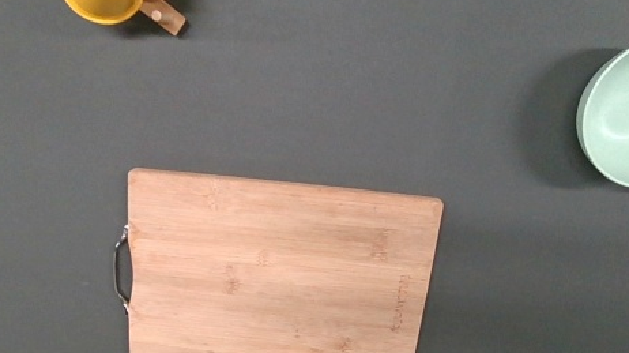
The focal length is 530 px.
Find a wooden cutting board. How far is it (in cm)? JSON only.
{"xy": [271, 282], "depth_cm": 58.3}
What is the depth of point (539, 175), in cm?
53.6
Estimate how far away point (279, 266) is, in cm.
57.7
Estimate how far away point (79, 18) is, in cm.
52.5
